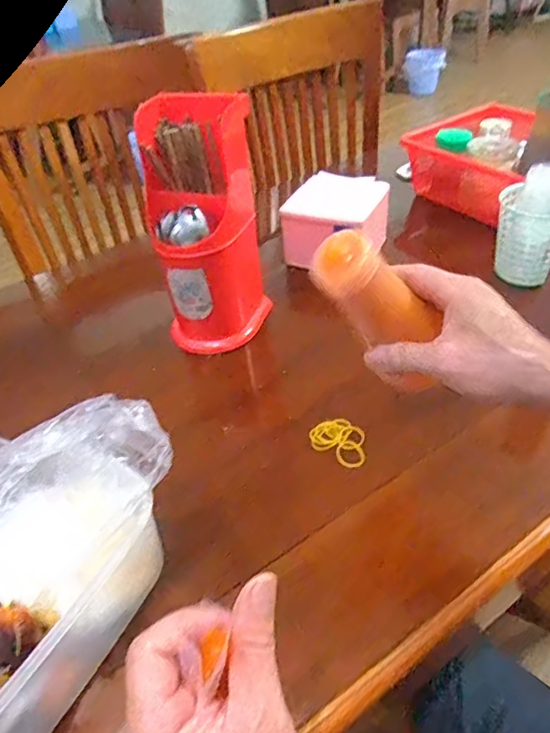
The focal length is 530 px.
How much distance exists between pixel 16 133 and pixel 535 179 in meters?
0.82

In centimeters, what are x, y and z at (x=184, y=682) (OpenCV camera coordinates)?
(-4.2, 14.6, 24.6)

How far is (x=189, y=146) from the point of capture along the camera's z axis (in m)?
0.59

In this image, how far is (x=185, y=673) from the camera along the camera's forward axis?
9.77 inches

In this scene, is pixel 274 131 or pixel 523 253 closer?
pixel 523 253

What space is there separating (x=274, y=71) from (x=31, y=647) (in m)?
0.99

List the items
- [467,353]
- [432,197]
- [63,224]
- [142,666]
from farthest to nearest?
[63,224]
[432,197]
[467,353]
[142,666]

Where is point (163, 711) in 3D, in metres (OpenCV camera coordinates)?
(-0.050, 0.153, 0.236)

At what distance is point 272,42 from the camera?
3.153ft

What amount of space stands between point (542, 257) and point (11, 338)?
3.364 feet

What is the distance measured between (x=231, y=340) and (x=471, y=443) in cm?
40.4

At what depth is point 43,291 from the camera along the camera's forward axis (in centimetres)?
103.8

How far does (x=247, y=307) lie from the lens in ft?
2.31

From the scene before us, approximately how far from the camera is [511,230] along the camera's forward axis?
67.1 centimetres

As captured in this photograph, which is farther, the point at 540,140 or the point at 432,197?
the point at 432,197

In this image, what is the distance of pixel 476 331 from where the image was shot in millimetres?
354

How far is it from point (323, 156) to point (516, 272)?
56.0 centimetres

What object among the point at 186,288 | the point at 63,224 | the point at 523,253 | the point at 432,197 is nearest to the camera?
the point at 186,288

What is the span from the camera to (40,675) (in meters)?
0.37

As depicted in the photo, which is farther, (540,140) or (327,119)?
(327,119)

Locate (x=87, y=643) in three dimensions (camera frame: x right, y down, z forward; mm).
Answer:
(-143, 211, 405)

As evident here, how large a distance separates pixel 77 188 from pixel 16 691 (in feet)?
2.83

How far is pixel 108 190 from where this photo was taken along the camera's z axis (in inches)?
39.77
